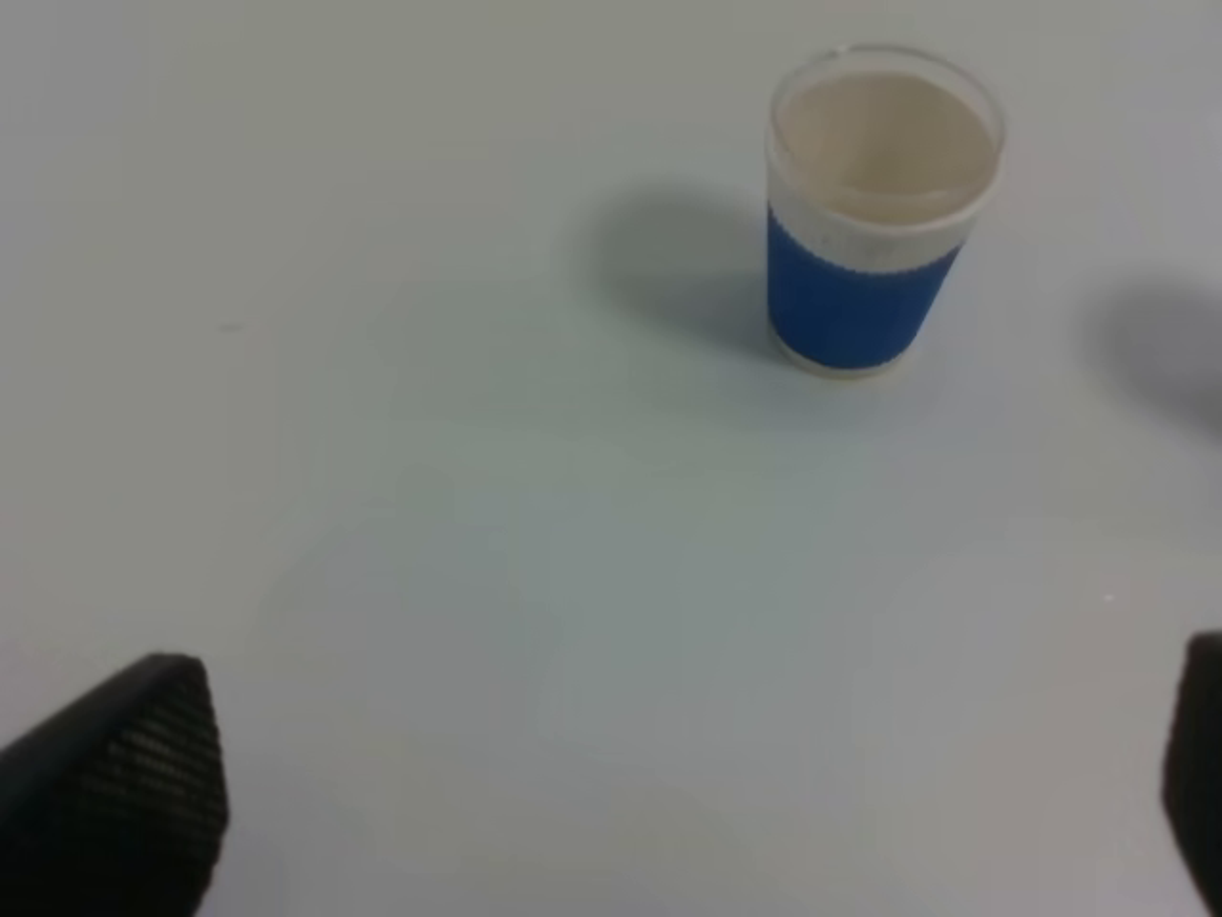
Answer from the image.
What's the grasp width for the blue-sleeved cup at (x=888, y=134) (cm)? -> Around 6.1cm, I'd say.
